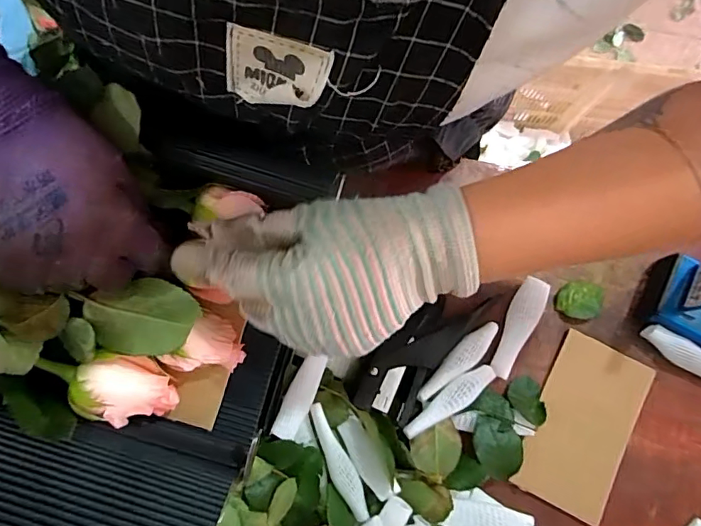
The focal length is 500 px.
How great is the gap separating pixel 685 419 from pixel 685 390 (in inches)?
0.93

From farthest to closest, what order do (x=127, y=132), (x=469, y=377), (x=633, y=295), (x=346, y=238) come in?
1. (x=633, y=295)
2. (x=469, y=377)
3. (x=127, y=132)
4. (x=346, y=238)

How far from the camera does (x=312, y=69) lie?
20.0cm

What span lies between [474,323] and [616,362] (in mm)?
125

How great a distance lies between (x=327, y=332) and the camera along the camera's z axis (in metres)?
0.23

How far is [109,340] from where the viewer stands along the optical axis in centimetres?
25.8

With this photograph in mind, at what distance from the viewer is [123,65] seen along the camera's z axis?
8.97 inches

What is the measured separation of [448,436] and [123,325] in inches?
10.68

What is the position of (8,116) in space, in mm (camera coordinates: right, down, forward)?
(-154, -66, 213)

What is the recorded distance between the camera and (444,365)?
16.54 inches

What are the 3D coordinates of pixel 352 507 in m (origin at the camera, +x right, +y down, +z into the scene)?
(0.000, 0.181, 0.375)

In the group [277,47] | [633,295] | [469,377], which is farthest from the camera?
[633,295]

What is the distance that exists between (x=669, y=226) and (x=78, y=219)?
278 mm

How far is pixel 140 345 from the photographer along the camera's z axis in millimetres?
258

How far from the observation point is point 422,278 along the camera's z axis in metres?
0.25

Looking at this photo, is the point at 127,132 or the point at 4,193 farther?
the point at 127,132

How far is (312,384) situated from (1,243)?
0.24 metres

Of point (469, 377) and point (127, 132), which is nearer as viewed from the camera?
point (127, 132)

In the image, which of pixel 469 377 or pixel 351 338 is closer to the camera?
pixel 351 338

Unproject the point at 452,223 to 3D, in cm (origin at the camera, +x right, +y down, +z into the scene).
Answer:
(4.8, -1.9, 24.4)

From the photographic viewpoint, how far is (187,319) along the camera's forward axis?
10.38 inches

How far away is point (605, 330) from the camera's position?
457 mm

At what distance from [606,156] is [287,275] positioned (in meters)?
0.17
